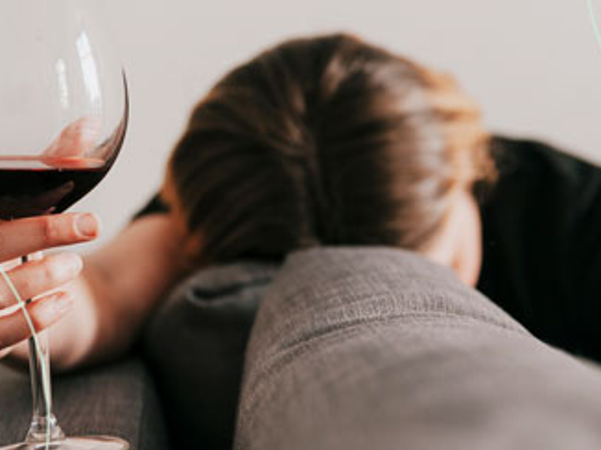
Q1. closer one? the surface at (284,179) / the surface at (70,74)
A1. Should be the surface at (70,74).

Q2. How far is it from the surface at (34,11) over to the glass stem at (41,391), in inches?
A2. ~6.8 inches

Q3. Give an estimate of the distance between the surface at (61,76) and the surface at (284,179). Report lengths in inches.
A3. roughly 13.1 inches

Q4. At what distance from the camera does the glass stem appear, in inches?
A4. It's 26.0 inches away.

